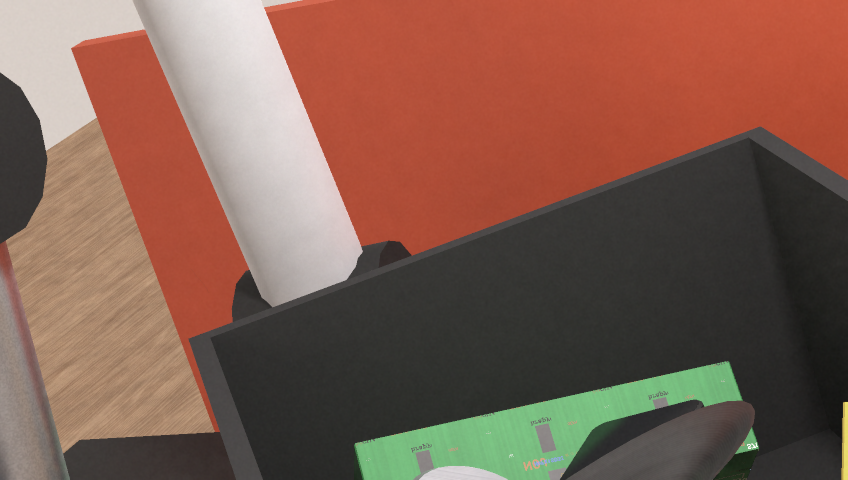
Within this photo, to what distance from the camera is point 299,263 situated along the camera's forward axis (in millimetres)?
1602

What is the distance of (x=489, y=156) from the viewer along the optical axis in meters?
1.870

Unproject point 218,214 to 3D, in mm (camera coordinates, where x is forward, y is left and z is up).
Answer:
(2037, 185, 23)

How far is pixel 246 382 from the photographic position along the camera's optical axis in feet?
4.762

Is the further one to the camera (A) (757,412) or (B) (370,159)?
(B) (370,159)

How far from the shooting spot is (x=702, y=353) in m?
1.511

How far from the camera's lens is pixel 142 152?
2048 mm

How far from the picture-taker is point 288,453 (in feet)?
4.822

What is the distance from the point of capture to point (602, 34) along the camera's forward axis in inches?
69.68

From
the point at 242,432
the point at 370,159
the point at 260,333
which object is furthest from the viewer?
the point at 370,159

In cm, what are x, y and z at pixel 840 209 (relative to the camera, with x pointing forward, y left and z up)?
(133.5, -24.6, 1.8)

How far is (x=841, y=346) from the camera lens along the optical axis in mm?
1441

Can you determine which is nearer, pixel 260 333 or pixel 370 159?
pixel 260 333

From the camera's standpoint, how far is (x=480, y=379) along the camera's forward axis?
1484mm

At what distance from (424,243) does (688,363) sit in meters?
0.472

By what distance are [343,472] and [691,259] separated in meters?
0.268

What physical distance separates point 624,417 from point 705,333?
21.2 cm

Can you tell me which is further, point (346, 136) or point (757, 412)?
point (346, 136)

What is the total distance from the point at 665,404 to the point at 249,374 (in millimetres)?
280

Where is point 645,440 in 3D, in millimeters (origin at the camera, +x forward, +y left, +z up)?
(1195, -117, -106)

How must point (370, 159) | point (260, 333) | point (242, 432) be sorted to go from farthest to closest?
point (370, 159) → point (260, 333) → point (242, 432)

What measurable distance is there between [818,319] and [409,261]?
0.883 feet

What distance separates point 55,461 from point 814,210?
654 mm
